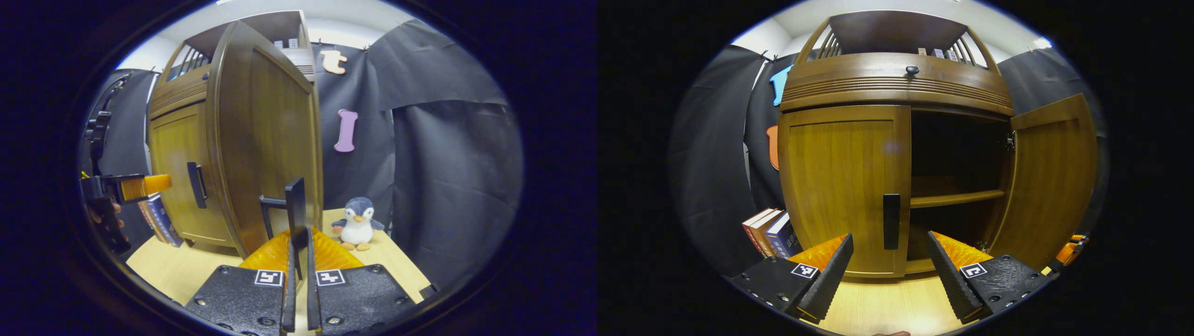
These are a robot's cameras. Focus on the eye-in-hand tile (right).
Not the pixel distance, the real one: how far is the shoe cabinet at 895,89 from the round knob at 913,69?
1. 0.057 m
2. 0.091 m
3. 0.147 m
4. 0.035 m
1
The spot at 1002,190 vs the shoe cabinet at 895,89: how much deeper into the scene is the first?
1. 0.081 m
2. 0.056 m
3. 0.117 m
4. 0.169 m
1
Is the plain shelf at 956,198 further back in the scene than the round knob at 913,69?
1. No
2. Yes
2
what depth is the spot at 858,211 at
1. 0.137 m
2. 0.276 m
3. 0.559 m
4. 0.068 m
2
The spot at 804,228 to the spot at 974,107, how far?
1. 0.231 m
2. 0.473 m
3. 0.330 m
2
